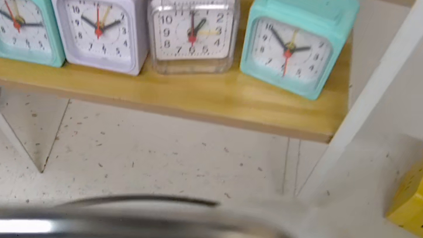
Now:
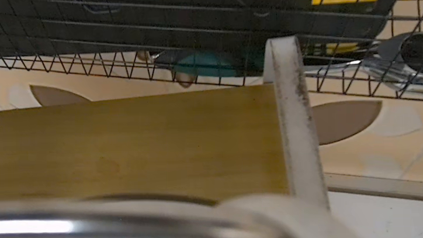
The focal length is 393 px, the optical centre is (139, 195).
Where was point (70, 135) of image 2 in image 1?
out of view
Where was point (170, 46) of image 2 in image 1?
out of view
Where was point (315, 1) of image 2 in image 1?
out of view
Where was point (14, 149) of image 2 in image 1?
out of view
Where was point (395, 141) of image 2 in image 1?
out of view
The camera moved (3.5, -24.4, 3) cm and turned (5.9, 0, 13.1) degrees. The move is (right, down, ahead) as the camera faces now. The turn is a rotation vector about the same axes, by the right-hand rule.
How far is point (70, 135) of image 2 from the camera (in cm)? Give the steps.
Match in image 1: out of view, so can't triangulate
Estimated depth ≈ 19.7 cm
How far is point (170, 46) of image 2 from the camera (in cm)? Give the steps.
Match in image 1: out of view, so can't triangulate
Estimated depth ≈ 20.1 cm
